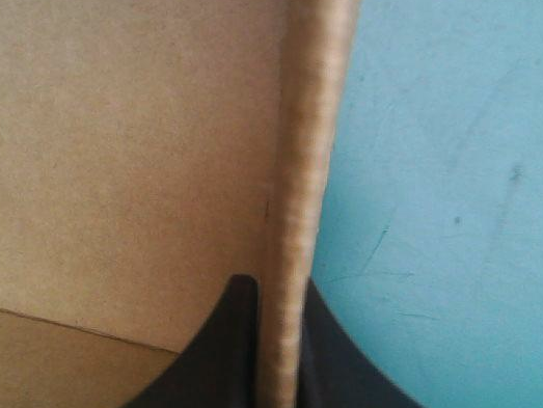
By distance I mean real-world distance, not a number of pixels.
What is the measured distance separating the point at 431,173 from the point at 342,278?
72 mm

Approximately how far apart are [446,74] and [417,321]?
13.0 cm

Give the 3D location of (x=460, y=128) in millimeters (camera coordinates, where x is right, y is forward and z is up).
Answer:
(98, 267, 39)

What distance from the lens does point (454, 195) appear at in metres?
0.270

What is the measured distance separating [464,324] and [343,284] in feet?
0.215

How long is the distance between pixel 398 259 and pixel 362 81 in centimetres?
9.5

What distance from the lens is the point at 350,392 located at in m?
0.075

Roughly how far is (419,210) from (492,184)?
0.039 m

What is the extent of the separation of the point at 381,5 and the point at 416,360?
0.187 m

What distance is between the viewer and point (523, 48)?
0.263 meters

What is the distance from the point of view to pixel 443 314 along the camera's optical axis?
27.5 centimetres

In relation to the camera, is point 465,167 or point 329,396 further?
point 465,167

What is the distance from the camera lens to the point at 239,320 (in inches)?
3.79

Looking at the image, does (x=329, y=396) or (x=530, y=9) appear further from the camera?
(x=530, y=9)

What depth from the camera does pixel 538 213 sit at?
26.8 centimetres

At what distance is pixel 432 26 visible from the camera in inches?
10.38

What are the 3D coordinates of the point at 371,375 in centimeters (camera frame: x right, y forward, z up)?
(1.5, 8.0, -2.6)

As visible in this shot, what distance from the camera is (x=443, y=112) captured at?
267 mm

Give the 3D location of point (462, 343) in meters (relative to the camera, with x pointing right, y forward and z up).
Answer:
(0.100, 0.276, -0.072)

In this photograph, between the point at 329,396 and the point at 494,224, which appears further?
the point at 494,224

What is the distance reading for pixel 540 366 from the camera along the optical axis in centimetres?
27.4
